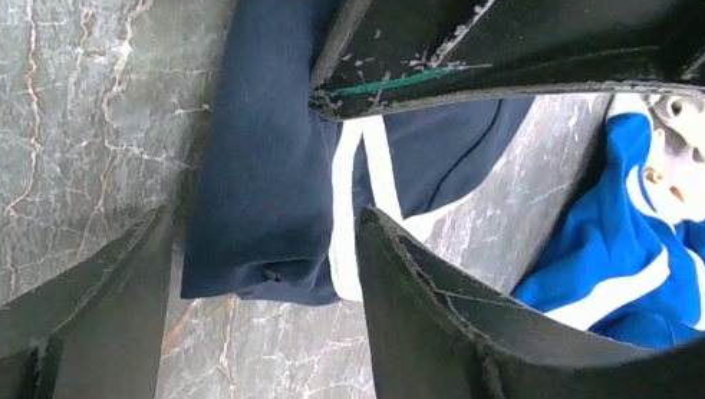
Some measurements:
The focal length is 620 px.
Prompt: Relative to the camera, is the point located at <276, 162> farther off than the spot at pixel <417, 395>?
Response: yep

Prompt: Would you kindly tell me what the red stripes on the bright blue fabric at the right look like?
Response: Its stripes are white, not red.

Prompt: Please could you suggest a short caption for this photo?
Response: Gripper reaching toward folded clothing

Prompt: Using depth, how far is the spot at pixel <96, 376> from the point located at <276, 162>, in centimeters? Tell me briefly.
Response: That's roughly 8.2 cm.

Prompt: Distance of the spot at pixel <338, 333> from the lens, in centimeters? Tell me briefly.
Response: Depth: 25.0 cm.

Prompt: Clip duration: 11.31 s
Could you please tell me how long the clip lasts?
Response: 11.31 s

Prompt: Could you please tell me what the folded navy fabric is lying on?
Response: The folded navy fabric is lying on a grey, veined, marble-like surface.

